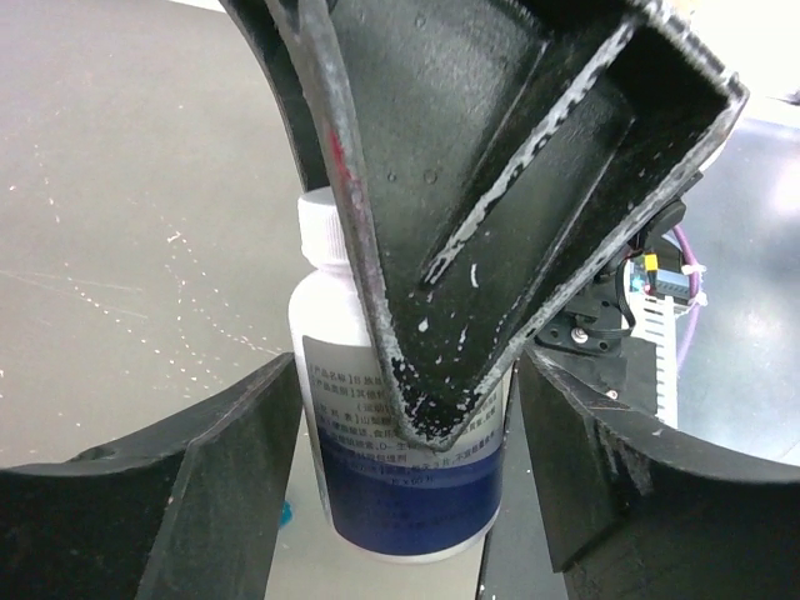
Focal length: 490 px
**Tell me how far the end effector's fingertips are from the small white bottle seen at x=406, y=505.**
Around 1.9 inches to the small white bottle seen at x=406, y=505.

